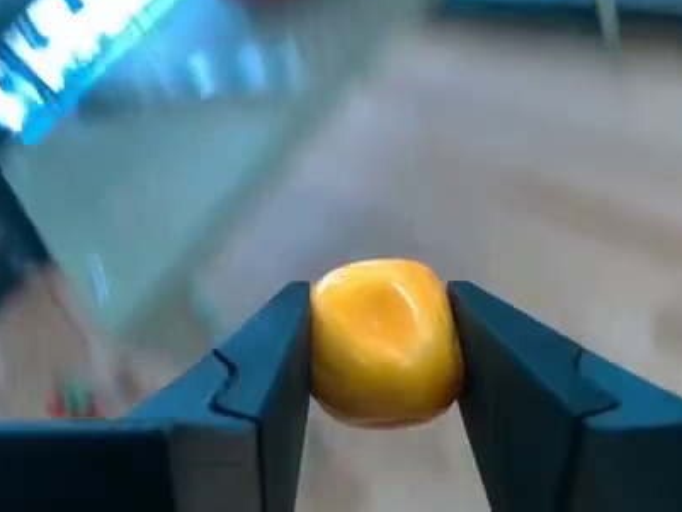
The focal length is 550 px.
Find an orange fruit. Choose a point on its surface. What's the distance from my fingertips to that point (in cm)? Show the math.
Where the fingertips would meet: pixel (387, 299), depth ≈ 10.9 cm
Orange fruit: pixel (385, 342), depth ≈ 8.9 cm
Forward = object depth - fingertip depth = 8.9 - 10.9 = -2.0 cm
Right of the fingertips ≈ -0.2 cm
Down from the fingertips ≈ 0.4 cm
Total distance = sqrt(forward^2 + right^2 + down^2) = sqrt((-2.0)^2 + (-0.2)^2 + 0.4^2) = 2.0 cm
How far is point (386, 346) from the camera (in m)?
0.089
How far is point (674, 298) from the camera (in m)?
0.259
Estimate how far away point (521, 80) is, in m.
0.387
